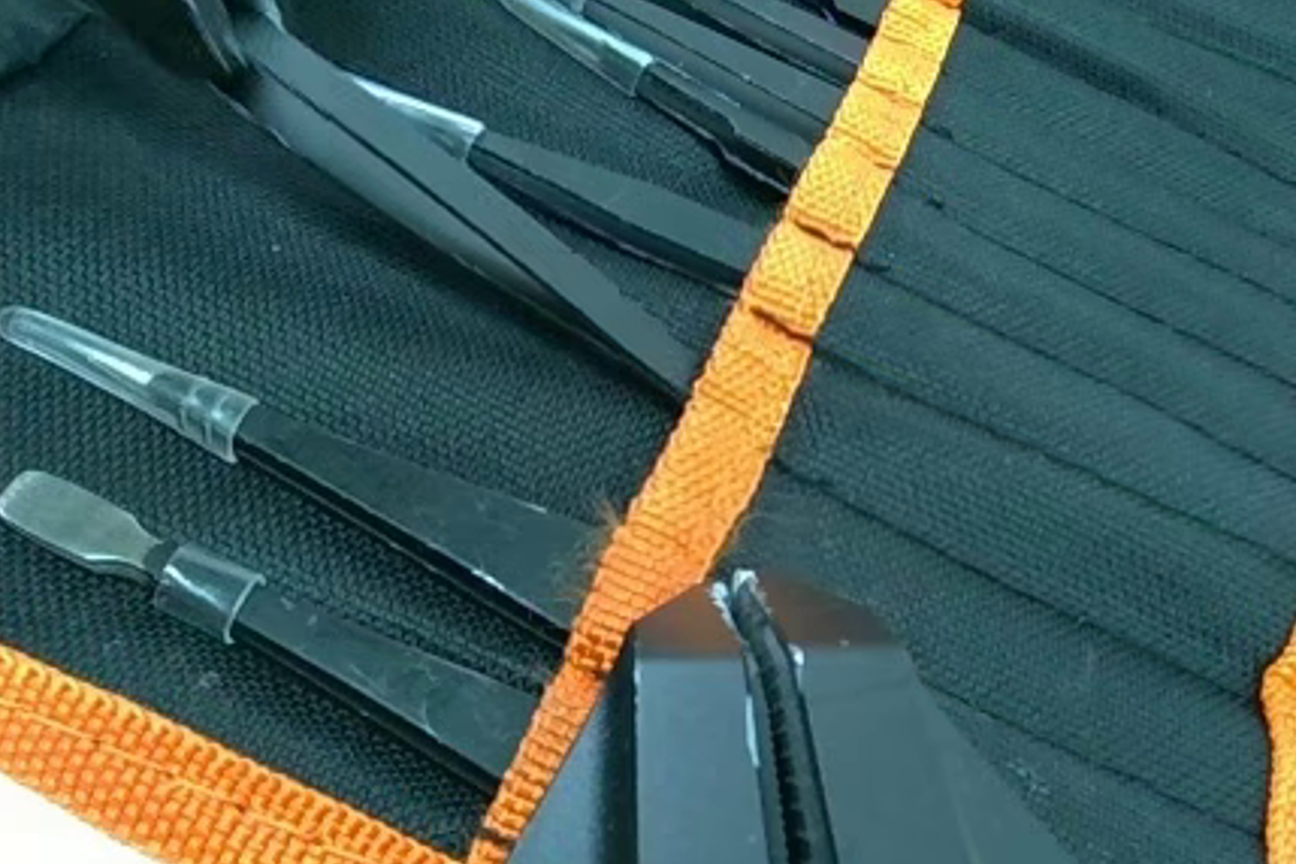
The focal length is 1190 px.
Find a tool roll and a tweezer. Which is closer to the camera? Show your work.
Tool roll: at (1031, 394), depth ≈ 13.3 cm
Tweezer: at (448, 711), depth ≈ 10.2 cm
Depths: 10.2 < 13.3
Closer to the camera: tweezer
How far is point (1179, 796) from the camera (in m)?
0.113
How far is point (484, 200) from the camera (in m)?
0.127
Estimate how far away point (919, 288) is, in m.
0.139
